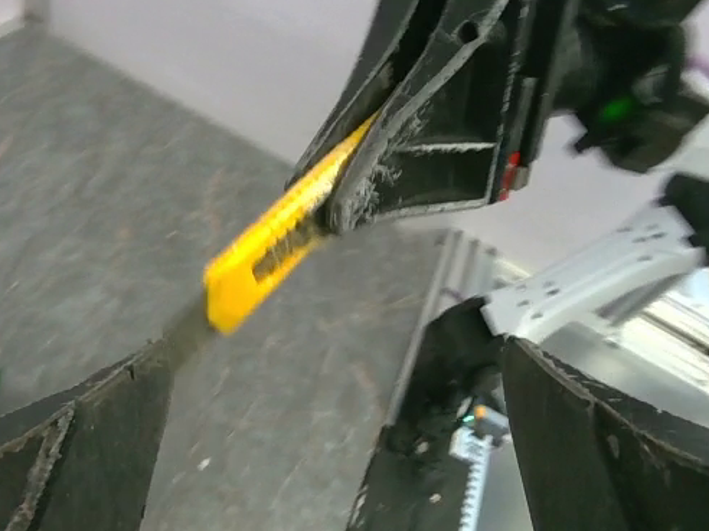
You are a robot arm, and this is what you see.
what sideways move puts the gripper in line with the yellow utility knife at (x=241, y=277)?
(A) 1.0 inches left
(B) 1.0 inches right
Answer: (A) 1.0 inches left
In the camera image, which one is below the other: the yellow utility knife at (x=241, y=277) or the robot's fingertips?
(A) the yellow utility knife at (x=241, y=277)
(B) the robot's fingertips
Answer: (B) the robot's fingertips
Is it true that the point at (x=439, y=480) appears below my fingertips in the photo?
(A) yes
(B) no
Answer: (A) yes
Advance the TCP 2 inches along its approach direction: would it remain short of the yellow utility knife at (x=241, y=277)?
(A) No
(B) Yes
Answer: (A) No
